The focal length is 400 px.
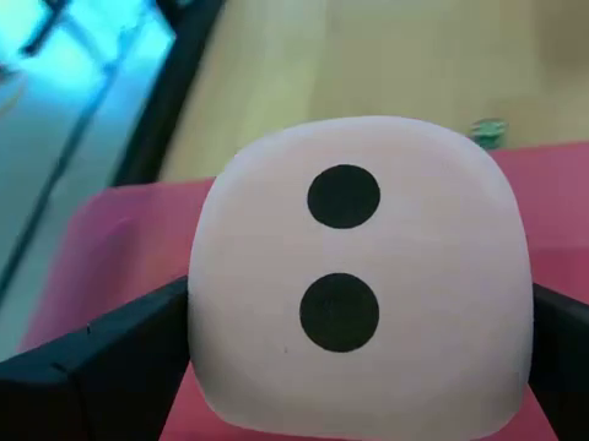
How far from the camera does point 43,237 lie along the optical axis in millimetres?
1490

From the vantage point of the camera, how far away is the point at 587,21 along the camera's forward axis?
0.257m

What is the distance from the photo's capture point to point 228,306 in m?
0.103

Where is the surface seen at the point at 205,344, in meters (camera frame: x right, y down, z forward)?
(-0.023, 0.033, 0.105)

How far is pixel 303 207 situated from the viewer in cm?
10.3

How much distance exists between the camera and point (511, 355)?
0.306ft

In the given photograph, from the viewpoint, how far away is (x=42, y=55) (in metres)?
2.114

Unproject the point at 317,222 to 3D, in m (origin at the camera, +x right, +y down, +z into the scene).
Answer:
(0.006, 0.001, 0.102)

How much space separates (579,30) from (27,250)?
171.5 centimetres

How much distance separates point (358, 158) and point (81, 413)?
3.13 inches

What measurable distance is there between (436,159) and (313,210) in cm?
3.4

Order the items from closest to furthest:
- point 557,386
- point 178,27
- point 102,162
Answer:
point 557,386 < point 178,27 < point 102,162

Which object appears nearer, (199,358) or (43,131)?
(199,358)

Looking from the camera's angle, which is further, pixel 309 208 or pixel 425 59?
pixel 425 59

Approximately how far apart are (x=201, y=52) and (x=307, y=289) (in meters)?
0.324

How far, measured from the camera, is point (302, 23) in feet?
1.120

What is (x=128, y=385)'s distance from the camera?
74mm

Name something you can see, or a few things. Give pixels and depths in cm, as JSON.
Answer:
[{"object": "pale pink die", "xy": [358, 276], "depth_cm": 9.8}]
